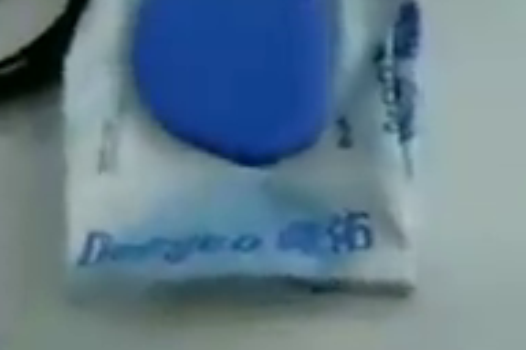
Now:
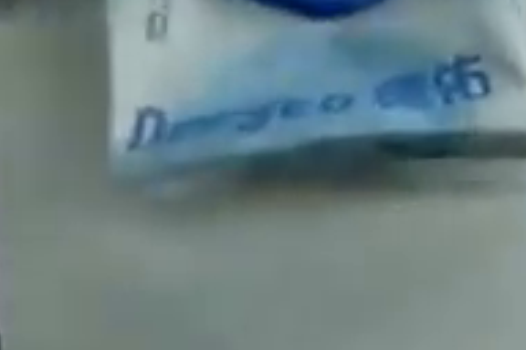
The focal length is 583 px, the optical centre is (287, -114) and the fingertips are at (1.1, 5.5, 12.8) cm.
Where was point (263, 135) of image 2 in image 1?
[184, 266]
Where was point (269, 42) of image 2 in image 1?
[199, 182]
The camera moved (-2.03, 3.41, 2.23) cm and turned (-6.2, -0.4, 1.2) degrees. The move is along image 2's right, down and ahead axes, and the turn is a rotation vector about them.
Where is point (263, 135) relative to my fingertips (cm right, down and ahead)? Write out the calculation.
Same point in image 1: (184, 266)
Lens distortion: too large to triangulate
Estimated depth ≈ 12.0 cm
Right of the camera ≈ -0.5 cm
Down from the camera ≈ 5.5 cm
Offset = (right, down, depth) - fingertips = (-0.5, 5.5, 12.0) - (1.1, 5.5, 12.8) = (-1.6, 0.0, -0.8) cm
Between the fingers? yes
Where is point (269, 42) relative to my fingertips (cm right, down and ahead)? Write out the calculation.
Same point in image 1: (199, 182)
Lens distortion: too large to triangulate
Estimated depth ≈ 15.4 cm
Right of the camera = (x - centre x) · depth / focal length = (269 - 287) · 15.4 / 583 = -0.5 cm
Down from the camera = (y - centre y) · depth / focal length = (42 - (-114)) · 15.4 / 583 = 4.1 cm
Offset = (right, down, depth) - fingertips = (-0.5, 4.1, 15.4) - (1.1, 5.5, 12.8) = (-1.6, -1.4, 2.6) cm
Between the fingers? no
